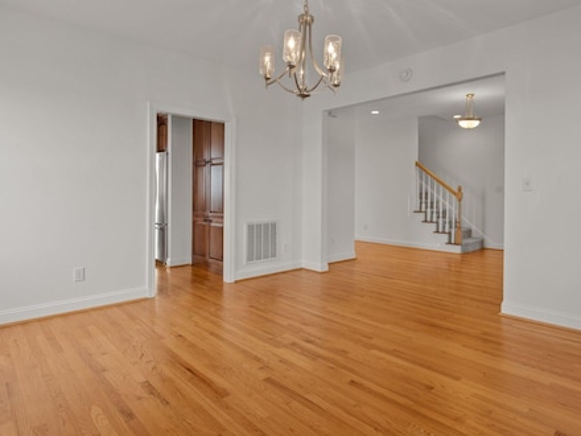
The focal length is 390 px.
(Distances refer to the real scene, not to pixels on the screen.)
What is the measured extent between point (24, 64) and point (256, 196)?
117 inches

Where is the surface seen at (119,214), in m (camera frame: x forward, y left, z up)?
(4.35, 1.87, 0.05)

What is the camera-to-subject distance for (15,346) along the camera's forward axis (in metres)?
3.24

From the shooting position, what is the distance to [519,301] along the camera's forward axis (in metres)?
3.77

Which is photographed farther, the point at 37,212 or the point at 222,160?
the point at 222,160

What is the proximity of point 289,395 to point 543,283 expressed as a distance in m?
2.72

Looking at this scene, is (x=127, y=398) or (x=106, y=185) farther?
(x=106, y=185)

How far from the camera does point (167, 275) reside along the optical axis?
5733 millimetres

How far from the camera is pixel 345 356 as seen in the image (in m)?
2.95

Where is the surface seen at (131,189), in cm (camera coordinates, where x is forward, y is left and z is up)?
(441, 177, 33)

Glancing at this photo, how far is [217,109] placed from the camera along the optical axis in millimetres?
5004

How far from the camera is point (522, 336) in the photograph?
130 inches

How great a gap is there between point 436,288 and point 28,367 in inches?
166

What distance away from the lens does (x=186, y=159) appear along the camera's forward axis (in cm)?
656

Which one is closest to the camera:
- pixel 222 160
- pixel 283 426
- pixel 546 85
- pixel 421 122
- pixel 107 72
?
pixel 283 426

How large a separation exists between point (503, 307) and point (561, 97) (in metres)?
2.10

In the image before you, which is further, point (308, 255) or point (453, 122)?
point (453, 122)

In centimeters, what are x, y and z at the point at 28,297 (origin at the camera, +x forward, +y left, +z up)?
(383, 246, -74)

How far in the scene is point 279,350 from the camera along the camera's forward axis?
306 centimetres

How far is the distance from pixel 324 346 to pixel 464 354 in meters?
1.06

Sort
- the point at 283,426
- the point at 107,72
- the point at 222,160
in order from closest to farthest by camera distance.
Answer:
the point at 283,426
the point at 107,72
the point at 222,160

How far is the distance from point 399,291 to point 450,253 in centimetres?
343

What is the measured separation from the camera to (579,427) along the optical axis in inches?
80.3
